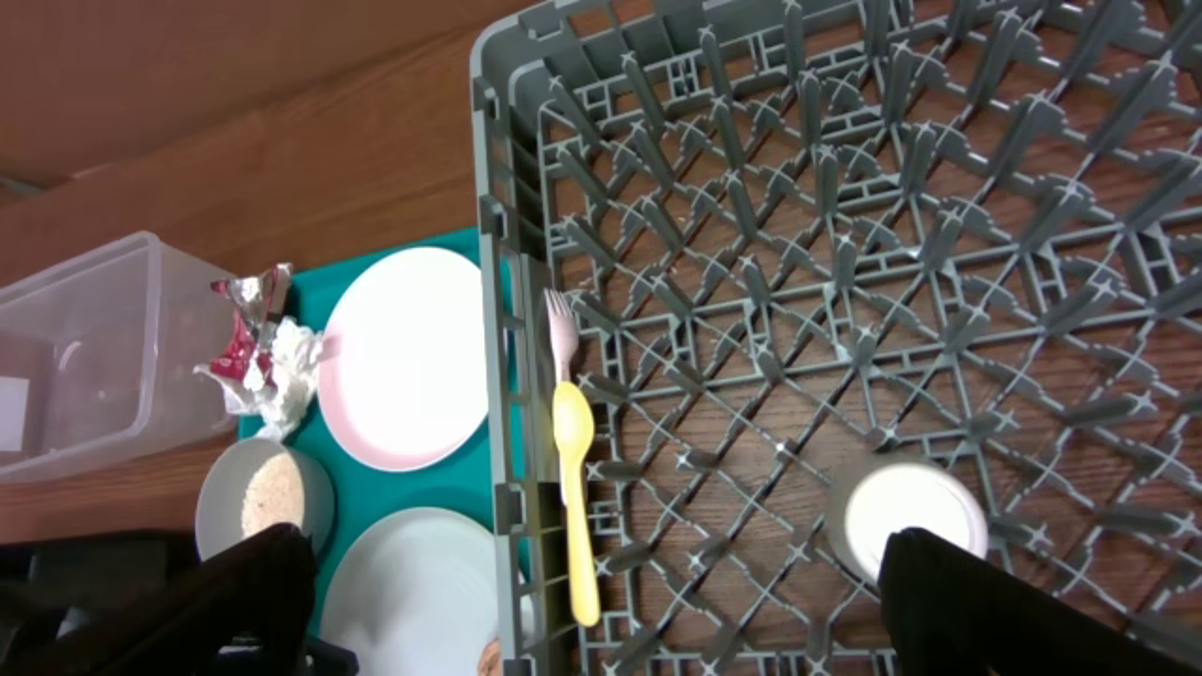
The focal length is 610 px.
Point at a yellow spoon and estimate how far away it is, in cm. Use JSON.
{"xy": [570, 406], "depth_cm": 40.2}
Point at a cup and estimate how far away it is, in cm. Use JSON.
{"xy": [245, 459], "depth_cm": 52.4}
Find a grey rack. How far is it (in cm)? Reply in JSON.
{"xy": [849, 198], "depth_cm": 41.1}
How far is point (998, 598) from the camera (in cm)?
6.9
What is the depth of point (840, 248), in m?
0.354
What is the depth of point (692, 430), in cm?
41.5
